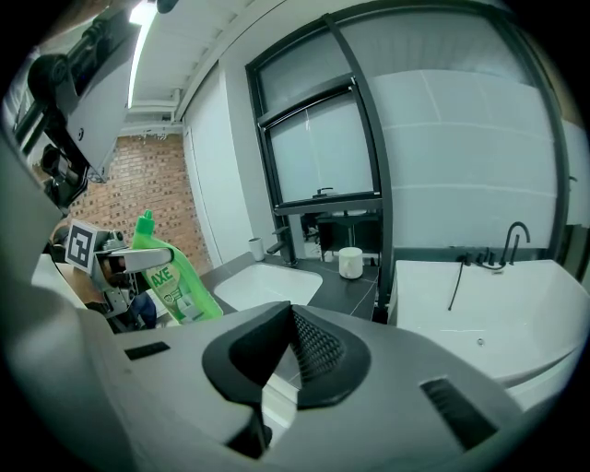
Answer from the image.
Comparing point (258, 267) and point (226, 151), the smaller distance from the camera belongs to point (258, 267).
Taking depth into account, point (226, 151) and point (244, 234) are 73 cm apart.
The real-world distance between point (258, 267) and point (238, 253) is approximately 76 cm.
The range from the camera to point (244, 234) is 117 cm.
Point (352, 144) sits 79 cm from the camera.
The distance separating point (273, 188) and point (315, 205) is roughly 45 cm.
